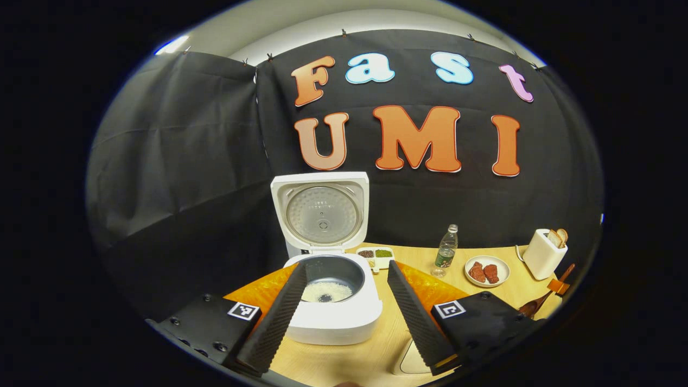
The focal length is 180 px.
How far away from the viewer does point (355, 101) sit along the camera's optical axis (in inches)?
26.35

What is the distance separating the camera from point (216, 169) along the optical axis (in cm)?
62.4

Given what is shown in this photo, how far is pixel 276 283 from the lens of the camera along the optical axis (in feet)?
0.329

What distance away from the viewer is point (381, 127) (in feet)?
2.149

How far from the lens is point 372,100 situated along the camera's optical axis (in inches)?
24.92

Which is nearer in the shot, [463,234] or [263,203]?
[463,234]

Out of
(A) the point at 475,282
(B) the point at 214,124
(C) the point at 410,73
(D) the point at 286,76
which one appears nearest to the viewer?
(A) the point at 475,282

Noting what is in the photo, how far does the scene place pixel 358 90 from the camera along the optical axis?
647 millimetres

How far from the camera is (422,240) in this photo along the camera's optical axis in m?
0.721

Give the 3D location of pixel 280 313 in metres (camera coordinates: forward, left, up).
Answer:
(0.072, 0.036, -0.079)

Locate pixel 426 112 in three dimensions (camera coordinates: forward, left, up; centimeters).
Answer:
(54.8, -31.8, 35.8)

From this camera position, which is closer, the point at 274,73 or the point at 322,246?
the point at 322,246

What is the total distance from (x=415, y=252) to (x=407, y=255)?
4.8 cm

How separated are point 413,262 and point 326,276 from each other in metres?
0.337

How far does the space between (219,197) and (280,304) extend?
770mm

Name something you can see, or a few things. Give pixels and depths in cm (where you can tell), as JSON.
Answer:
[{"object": "small two-part dish", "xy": [375, 255], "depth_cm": 66.7}, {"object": "white rice cooker", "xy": [332, 324]}, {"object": "orange mat", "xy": [434, 288], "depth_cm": 8.7}, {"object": "water bottle", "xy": [446, 249]}, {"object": "wooden spoon", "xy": [533, 306]}]

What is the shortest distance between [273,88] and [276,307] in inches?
48.47

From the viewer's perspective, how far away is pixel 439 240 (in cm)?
69.0
